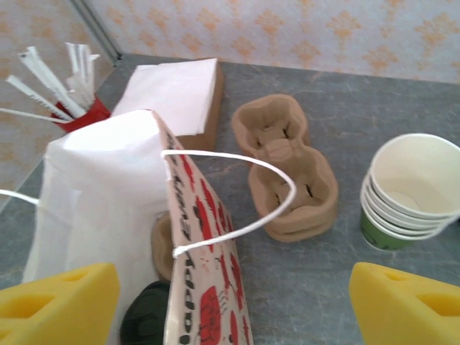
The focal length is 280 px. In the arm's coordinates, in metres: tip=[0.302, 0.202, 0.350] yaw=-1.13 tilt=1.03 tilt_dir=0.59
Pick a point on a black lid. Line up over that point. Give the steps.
Black lid: pixel (147, 325)
Where the gripper would land: (295, 327)
Error right in the picture ≈ -0.137 m
Error up in the picture ≈ -0.003 m
Picture right, in the arm's axes = (cos(yaw), sin(yaw)) = (cos(-1.13), sin(-1.13)) = (0.427, -0.904)
Picture up, in the arm's axes = (-sin(yaw), cos(yaw)) = (0.904, 0.427)
Move = error right × picture right + error up × picture up = -0.137 × (0.427, -0.904) + (-0.003) × (0.904, 0.427) = (-0.061, 0.123) m
New position = tip + move = (0.302, 0.202) + (-0.061, 0.123) = (0.241, 0.325) m
Distance to move = √((-0.061)² + 0.123²) = 0.137 m
Already lined up (within 0.02 m)? 0.137 ≥ 0.02, so no
